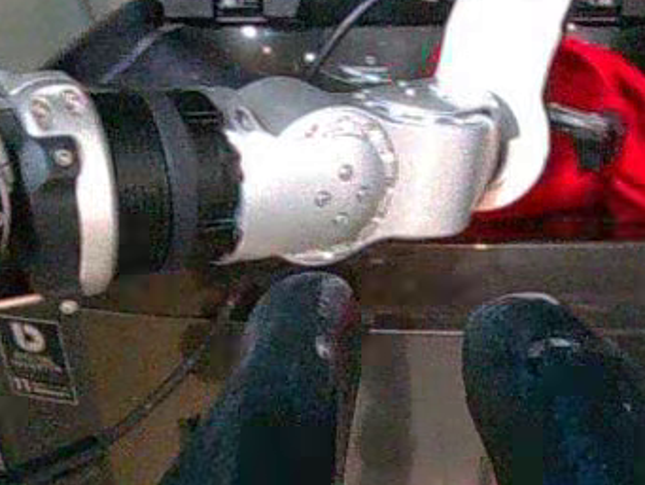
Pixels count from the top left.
Input: Need the camera-distance difference: the surface at (538, 69) minus the surface at (500, 468).
Output: Close to 24.0 cm.
Input: Distance between the surface at (269, 398) and the surface at (564, 288) please
Output: ~35.0 cm
Input: How big is the depth gap between the surface at (473, 40) and the surface at (87, 146)?
Output: The surface at (473, 40) sits 10.8 cm further back.
Input: Could you estimate how far the surface at (564, 288) is from the camera?
Output: The surface at (564, 288) sits about 39.8 cm away.
Input: is the surface at (401, 182) further away than 40 cm from cam
Output: No.
